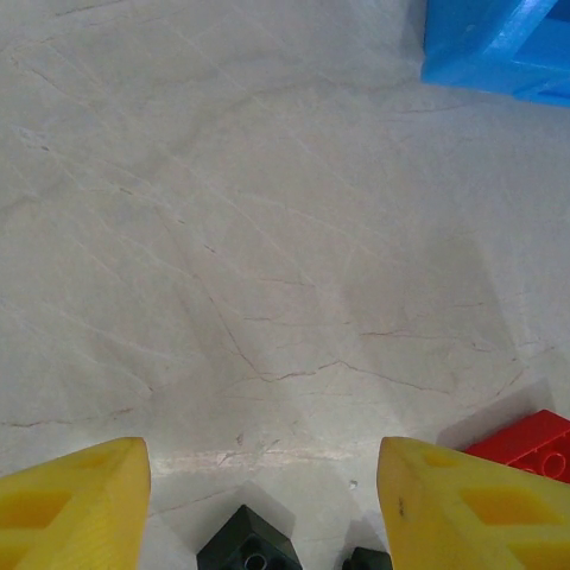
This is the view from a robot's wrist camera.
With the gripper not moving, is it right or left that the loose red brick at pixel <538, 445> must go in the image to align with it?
left
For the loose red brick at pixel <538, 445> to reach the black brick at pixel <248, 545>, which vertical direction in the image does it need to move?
down
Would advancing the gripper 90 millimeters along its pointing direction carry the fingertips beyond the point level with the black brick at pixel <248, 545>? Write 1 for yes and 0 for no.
1
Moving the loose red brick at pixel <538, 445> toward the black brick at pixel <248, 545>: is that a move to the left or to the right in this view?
left
